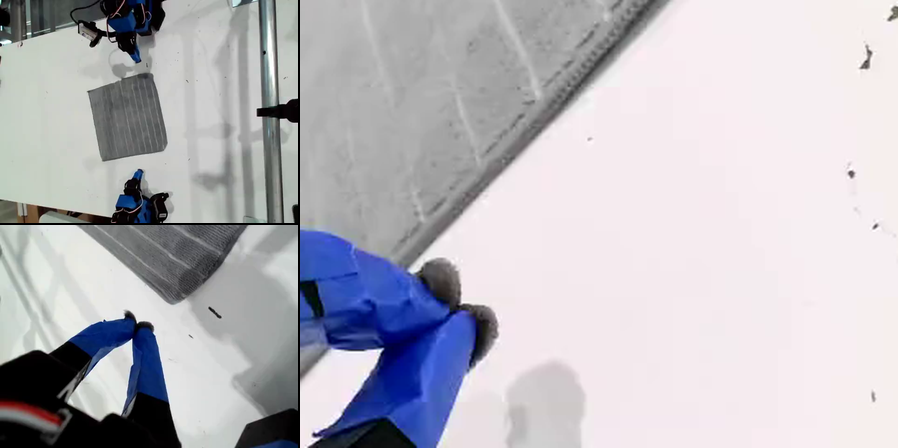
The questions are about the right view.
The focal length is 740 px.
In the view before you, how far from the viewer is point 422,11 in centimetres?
25.7

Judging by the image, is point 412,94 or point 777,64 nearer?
point 777,64

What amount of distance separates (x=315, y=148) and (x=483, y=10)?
0.317ft

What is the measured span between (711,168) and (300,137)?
20.5 cm

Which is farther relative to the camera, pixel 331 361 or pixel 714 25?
pixel 331 361

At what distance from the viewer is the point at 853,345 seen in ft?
0.393

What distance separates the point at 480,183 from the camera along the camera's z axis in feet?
0.655

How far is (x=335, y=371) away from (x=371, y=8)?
0.480ft

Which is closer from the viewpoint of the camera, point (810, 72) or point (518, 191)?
point (810, 72)

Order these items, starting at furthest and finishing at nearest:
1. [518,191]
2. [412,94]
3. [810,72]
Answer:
[412,94]
[518,191]
[810,72]

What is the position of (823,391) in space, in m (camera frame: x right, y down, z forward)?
(0.035, 0.026, 0.120)

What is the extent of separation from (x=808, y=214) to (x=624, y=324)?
0.042 m

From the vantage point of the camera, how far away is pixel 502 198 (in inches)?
7.49

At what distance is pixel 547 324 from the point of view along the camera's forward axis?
165 millimetres

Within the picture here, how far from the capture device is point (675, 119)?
0.160 m

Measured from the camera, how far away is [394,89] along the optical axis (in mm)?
251

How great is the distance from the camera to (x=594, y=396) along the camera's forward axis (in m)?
0.149

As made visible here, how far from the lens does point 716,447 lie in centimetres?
12.9

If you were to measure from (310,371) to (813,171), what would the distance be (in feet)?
0.556

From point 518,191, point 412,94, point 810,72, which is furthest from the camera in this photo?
point 412,94

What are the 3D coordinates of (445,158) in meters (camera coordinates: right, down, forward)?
(-0.045, -0.019, 0.215)

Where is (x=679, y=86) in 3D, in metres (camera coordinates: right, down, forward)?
(0.017, -0.030, 0.163)
